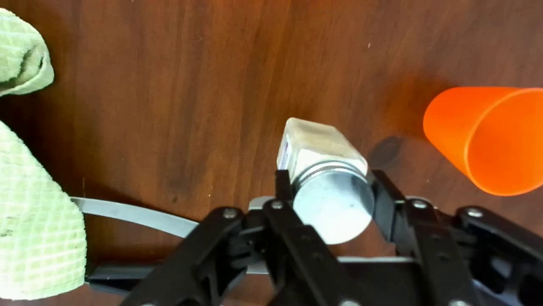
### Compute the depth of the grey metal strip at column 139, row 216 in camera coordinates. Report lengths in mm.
approx. 309 millimeters

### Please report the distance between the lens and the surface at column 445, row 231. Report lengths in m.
approx. 0.100 meters

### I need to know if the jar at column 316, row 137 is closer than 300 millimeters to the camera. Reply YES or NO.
YES

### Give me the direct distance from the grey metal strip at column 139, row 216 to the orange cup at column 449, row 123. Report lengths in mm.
approx. 290 millimeters

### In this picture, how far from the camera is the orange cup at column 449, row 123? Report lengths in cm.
approx. 24.0 centimeters

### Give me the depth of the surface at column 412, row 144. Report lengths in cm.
approx. 30.3 centimeters

